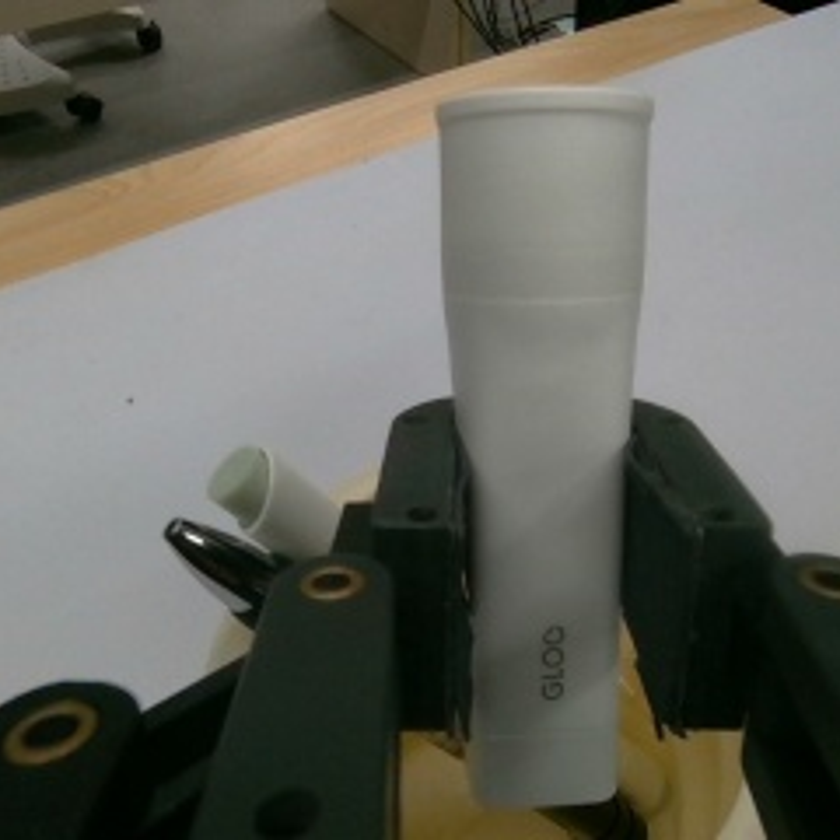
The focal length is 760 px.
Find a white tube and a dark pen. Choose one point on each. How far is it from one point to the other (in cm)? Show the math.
White tube: at (288, 516), depth ≈ 11.5 cm
Dark pen: at (236, 568), depth ≈ 11.2 cm
Difference across the image ≈ 1.0 cm
Depth difference = 11.5 - 11.2 = 0.3 cm
Total distance = sqrt(difference across the image^2 + depth difference^2) = sqrt(1.0^2 + 0.3^2) = 1.0 cm
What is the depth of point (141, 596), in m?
0.24
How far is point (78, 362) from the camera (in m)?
0.30
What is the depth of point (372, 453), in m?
0.27
